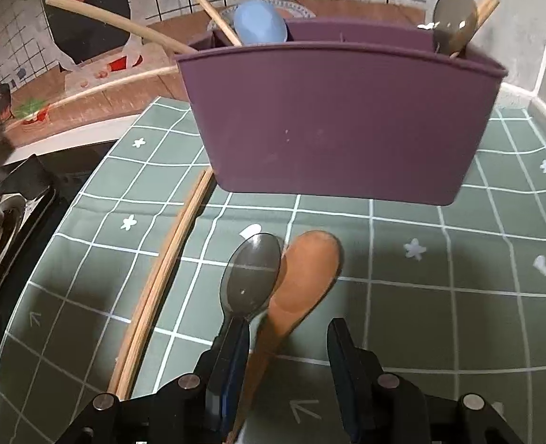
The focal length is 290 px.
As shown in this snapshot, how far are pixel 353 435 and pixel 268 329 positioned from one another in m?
0.079

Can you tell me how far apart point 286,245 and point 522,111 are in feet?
0.976

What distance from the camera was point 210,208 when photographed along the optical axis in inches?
8.06

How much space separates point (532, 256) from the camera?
0.139 m

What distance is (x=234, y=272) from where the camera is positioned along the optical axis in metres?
0.162

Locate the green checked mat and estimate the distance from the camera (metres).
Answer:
(455, 307), 0.131 metres

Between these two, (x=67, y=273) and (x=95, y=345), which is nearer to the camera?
(x=95, y=345)

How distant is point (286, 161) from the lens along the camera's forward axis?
18.1cm

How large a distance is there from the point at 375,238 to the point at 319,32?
14.9 centimetres

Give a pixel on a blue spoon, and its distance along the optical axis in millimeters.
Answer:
[259, 23], 167 millimeters

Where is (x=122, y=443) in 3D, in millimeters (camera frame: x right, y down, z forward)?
(-41, 57, 53)

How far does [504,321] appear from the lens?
0.388 feet

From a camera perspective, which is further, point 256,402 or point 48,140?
point 48,140

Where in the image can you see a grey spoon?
(455, 20)

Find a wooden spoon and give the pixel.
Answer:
(304, 283)

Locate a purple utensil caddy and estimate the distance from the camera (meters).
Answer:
[336, 118], 0.150 meters

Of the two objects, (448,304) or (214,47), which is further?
(214,47)

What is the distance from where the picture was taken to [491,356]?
10.8 cm

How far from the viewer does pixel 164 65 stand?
30.6cm

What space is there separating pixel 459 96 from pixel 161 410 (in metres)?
0.182

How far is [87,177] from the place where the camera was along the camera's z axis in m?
0.257

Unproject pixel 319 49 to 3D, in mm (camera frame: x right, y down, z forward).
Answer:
(21, -84, 122)
